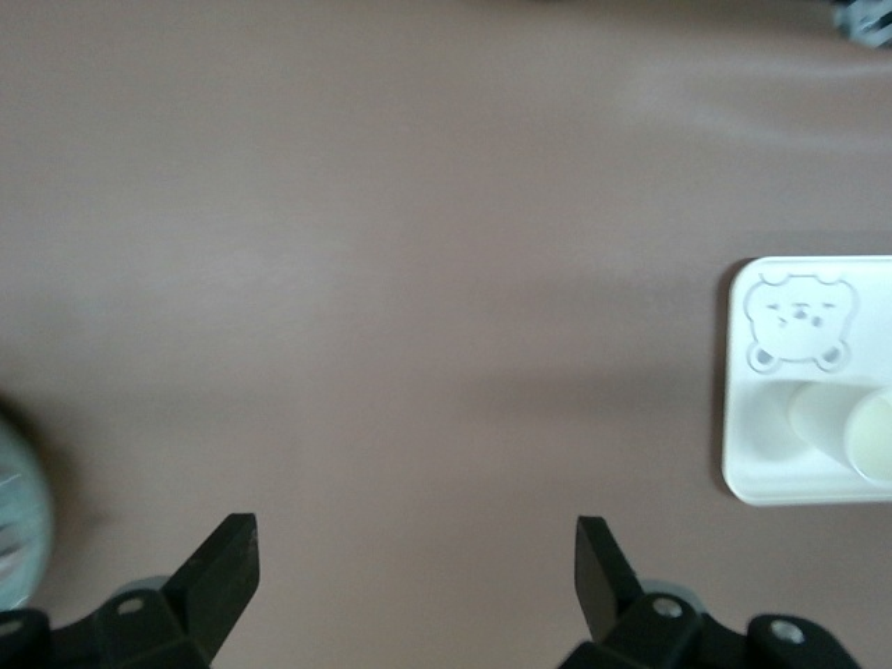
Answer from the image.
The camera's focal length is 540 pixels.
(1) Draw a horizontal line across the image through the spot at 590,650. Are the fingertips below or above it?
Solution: above
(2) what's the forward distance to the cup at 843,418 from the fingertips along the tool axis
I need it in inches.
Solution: 9.7
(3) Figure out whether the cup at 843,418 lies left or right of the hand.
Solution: right
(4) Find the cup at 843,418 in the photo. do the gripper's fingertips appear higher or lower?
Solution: lower
